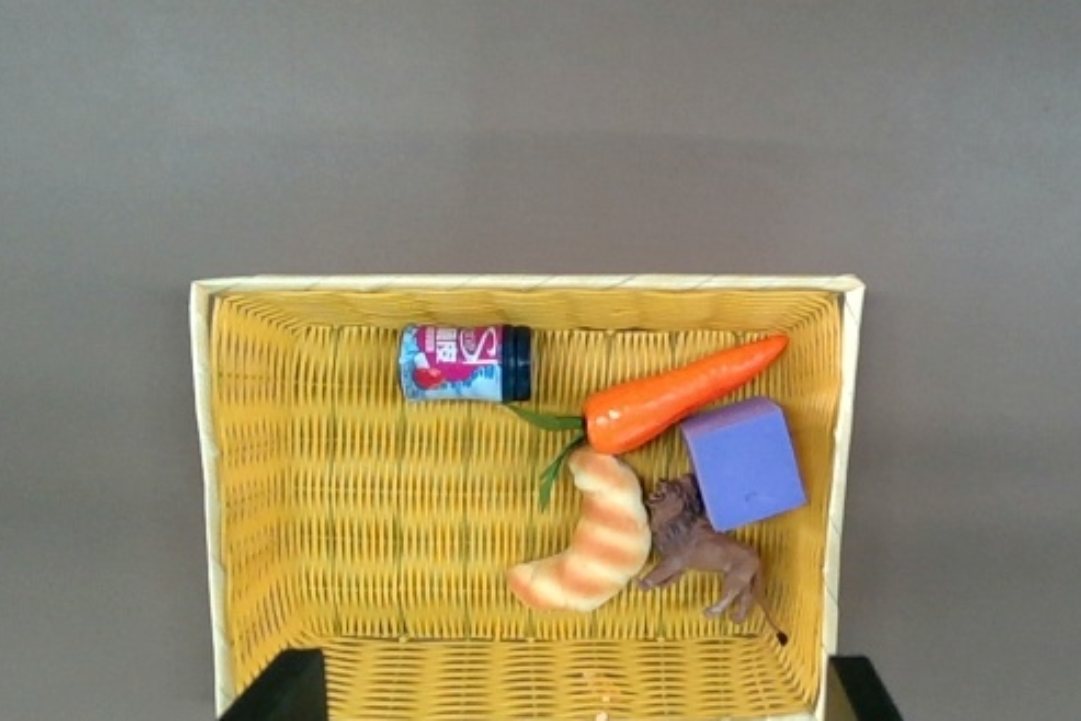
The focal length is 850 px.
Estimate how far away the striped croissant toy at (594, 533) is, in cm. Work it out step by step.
True size ~ 10.2 cm
Edges: (555, 607), (629, 470)
Size in the image = sqrt((629 - 555)**2 + (607 - 470)**2) = 156 px
Depth = focal length * true size / size in the image = 850 * 10.2 / 156 = 55.6 cm
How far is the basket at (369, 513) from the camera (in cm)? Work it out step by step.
True size ~ 38.3 cm
Edges: (207, 508), (840, 508)
Size in the image = 840 - 207 = 633 px
Depth = focal length * true size / size in the image = 850 * 38.3 / 633 = 51.4 cm
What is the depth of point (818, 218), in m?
0.560
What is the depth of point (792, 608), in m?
0.562
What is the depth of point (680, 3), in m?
0.535
